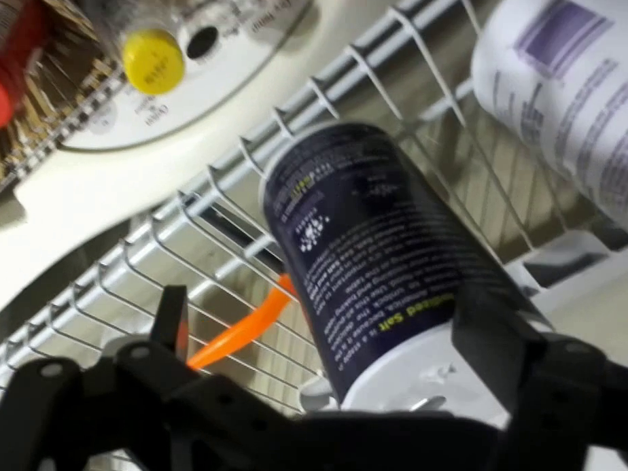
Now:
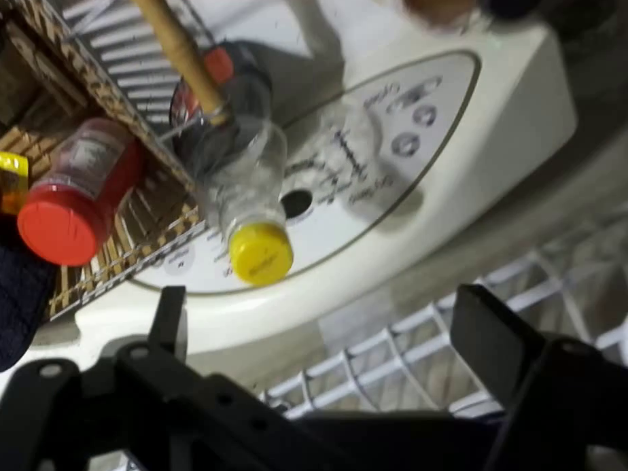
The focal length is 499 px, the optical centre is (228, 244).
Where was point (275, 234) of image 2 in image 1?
[162, 37]
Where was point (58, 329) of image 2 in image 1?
[1, 209]
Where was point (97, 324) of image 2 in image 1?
[38, 197]
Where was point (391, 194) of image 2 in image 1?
[289, 13]
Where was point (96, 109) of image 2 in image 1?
out of view
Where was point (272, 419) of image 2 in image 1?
on the gripper
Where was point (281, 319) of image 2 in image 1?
[207, 158]
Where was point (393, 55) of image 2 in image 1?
out of view
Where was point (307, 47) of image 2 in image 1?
out of view
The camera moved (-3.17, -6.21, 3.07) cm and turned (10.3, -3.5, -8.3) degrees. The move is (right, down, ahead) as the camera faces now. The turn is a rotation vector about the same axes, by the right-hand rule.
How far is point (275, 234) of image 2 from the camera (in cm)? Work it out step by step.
Same point in image 1: (162, 37)
Lens distortion: small
Corrected for the turn = (162, 37) rotated by (-10.3, 3.5, 8.3) degrees = (218, 132)
Parallax in y = 132 - 234 = -102 px
Pixels from centre = 132 - 244 = -112 px
Depth = (focal length * move down - pixels from centre * move ahead) / parallax = (499 * (-6.21) - (-112) * 3.07) / (-102) = (-3098.79 - (-343.84)) / (-102) = -2754.95 / (-102) = 27.0 cm
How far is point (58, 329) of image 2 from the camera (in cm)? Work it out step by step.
Same point in image 1: (1, 209)
Lens distortion: small
Corrected for the turn = (1, 209) rotated by (-10.3, 3.5, 8.3) degrees = (38, 269)
Parallax in y = 269 - 329 = -60 px
Pixels from centre = 269 - 244 = 25 px
Depth = (focal length * move down - pixels from centre * move ahead) / parallax = (499 * (-6.21) - 25 * 3.07) / (-60) = (-3098.79 - 76.75) / (-60) = -3175.54 / (-60) = 52.9 cm
